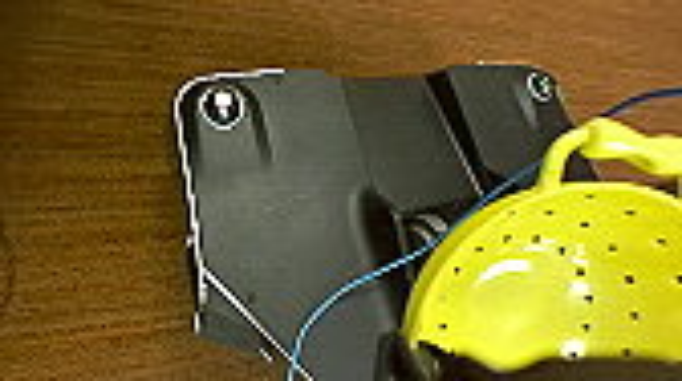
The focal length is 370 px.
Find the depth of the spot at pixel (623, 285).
139 millimetres
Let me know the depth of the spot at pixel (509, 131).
592 millimetres
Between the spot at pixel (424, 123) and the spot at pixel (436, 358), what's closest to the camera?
the spot at pixel (436, 358)
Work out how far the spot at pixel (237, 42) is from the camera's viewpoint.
651 millimetres
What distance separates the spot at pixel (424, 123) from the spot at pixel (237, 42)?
358 millimetres
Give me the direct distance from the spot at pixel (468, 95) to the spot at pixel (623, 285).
502 millimetres
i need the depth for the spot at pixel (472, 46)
778 millimetres
